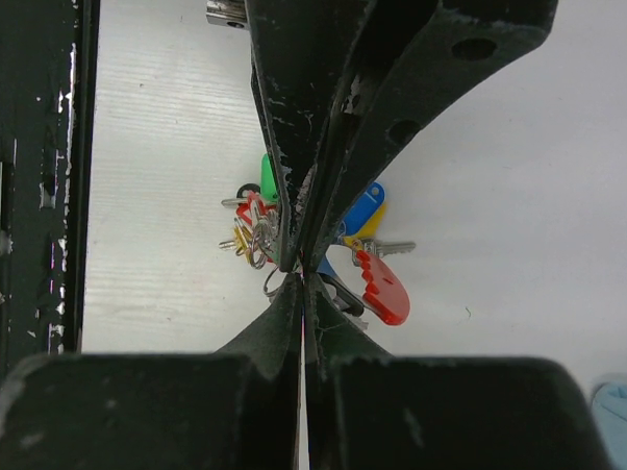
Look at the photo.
Q: Which is further off, pixel (353, 78) or pixel (518, 11)?
(A) pixel (353, 78)
(B) pixel (518, 11)
A: (A)
Q: Which is farther away in this picture, pixel (526, 95) or pixel (265, 357)?
(A) pixel (526, 95)
(B) pixel (265, 357)
A: (A)
Q: Give the depth of pixel (574, 85) relative to the camera.
(A) 33 cm
(B) 16 cm
A: (A)
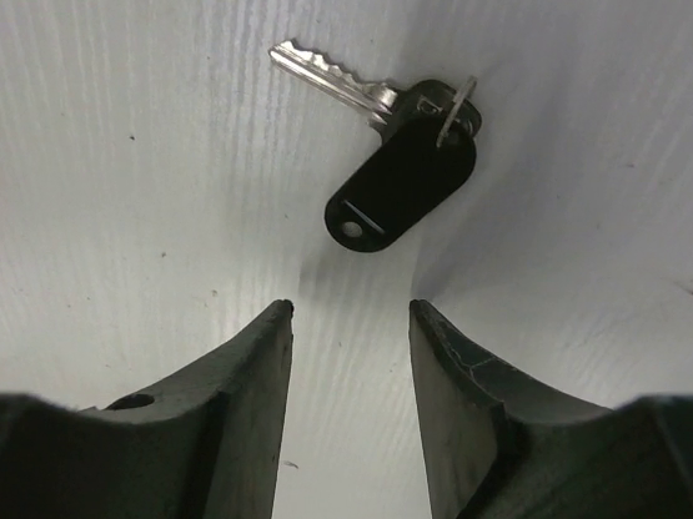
Q: Which is further off, pixel (516, 372) or pixel (437, 115)?
(A) pixel (437, 115)
(B) pixel (516, 372)
A: (A)
Q: Which is farther away in this picture, pixel (89, 296) or pixel (46, 85)?
(A) pixel (46, 85)
(B) pixel (89, 296)
A: (B)
Q: Give the depth of pixel (411, 180) relative to the camera.
(A) 55 cm
(B) 12 cm
(C) 6 cm
(D) 26 cm
A: (B)
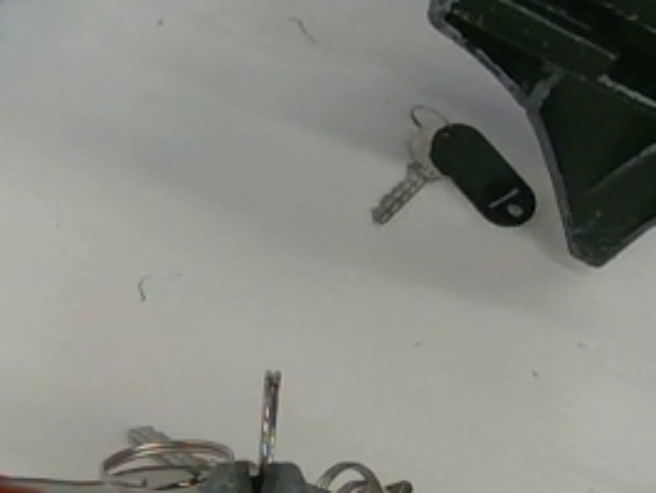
Q: Which is further off, pixel (213, 459) or pixel (442, 50)?
(A) pixel (213, 459)
(B) pixel (442, 50)
A: (B)
Q: Which is farther away in this picture, pixel (531, 299) or pixel (442, 80)?
(A) pixel (442, 80)
(B) pixel (531, 299)
A: (A)
Q: Give the depth of pixel (228, 420) relative to the camera.
(A) 51 cm
(B) 84 cm
(C) 31 cm
A: (C)
